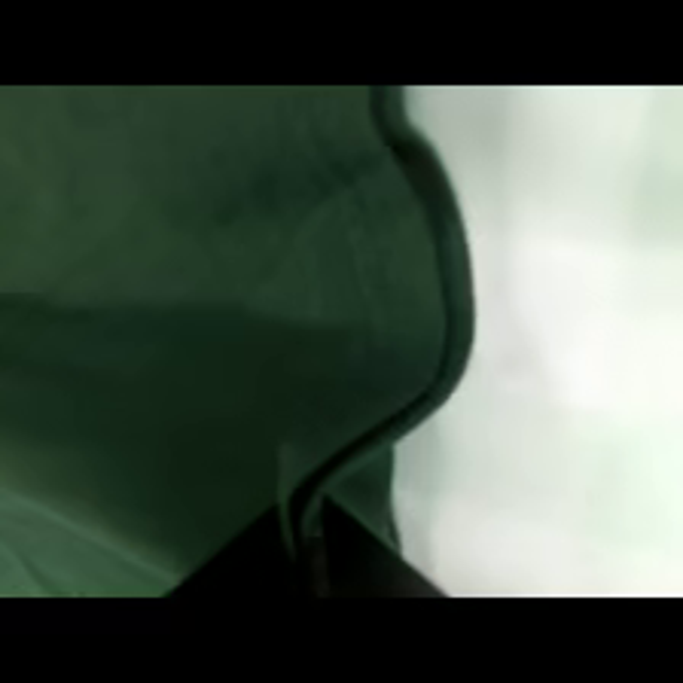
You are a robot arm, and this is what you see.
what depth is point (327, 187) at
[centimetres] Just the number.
17.6
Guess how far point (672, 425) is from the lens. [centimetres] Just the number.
16.8
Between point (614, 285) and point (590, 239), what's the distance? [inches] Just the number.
0.5
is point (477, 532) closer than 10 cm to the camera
No
